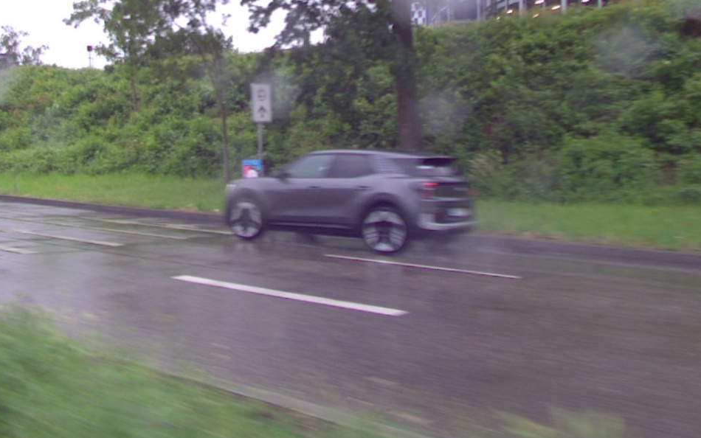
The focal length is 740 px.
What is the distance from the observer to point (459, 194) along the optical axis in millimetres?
10655

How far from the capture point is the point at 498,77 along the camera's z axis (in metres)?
25.7

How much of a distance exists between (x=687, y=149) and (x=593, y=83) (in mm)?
3780

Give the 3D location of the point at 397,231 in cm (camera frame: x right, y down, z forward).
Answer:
(65, 16, 1111)

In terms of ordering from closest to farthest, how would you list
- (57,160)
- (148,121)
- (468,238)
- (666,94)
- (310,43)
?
(468,238)
(310,43)
(666,94)
(57,160)
(148,121)

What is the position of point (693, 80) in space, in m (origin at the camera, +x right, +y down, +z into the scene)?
(9.59, -3.90, 22.11)

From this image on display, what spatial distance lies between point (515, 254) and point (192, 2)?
11.9 m

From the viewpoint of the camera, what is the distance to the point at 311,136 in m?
26.1

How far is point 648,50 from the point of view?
78.1 feet

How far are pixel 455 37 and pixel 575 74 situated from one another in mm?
6478

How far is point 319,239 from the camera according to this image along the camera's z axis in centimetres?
1203

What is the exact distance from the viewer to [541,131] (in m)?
22.2

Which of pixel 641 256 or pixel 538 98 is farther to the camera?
pixel 538 98

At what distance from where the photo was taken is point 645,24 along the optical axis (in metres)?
24.7

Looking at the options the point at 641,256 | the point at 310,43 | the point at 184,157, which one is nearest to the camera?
the point at 641,256

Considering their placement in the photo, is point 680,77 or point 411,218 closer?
point 411,218

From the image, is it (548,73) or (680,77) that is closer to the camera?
(680,77)

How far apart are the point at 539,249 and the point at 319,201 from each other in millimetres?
3591

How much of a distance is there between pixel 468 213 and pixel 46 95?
39087mm

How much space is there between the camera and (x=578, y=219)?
15.4m

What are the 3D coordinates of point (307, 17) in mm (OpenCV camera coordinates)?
(-1111, -5100, 18859)

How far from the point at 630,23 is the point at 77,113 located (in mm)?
27880

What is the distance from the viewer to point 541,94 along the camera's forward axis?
23942mm
